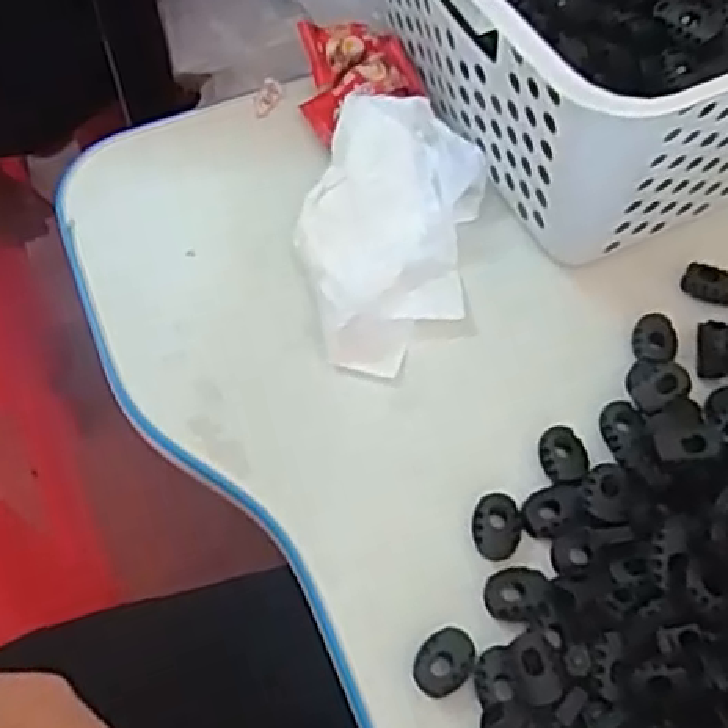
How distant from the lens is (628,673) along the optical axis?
30.8cm

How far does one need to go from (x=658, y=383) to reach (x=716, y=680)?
11.3 centimetres

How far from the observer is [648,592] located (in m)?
0.313

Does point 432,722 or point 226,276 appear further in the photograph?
point 226,276

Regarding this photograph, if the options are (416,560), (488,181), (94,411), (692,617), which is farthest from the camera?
(94,411)

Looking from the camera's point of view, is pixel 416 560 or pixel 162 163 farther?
pixel 162 163

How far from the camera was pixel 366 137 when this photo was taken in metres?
0.405

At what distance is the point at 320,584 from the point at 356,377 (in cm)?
8.1

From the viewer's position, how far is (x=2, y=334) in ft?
3.220

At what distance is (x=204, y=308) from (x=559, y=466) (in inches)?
6.18

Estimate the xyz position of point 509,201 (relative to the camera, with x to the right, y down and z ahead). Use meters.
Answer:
(0.064, -0.072, 0.416)

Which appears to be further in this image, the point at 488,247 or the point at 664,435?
the point at 488,247

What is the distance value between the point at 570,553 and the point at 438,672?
0.062 m

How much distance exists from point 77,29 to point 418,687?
25.11 inches

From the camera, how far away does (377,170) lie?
1.315ft

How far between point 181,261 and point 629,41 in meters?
0.207

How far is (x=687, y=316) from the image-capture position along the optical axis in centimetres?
39.5

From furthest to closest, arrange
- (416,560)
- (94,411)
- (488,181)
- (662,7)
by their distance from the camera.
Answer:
(94,411), (488,181), (662,7), (416,560)

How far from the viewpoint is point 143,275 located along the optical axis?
40.8cm

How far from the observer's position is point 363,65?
0.440 m

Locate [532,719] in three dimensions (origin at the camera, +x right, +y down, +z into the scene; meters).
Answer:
(0.052, 0.109, 0.305)

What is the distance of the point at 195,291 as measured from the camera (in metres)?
0.402

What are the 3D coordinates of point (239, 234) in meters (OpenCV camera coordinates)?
(-0.054, -0.057, 0.410)
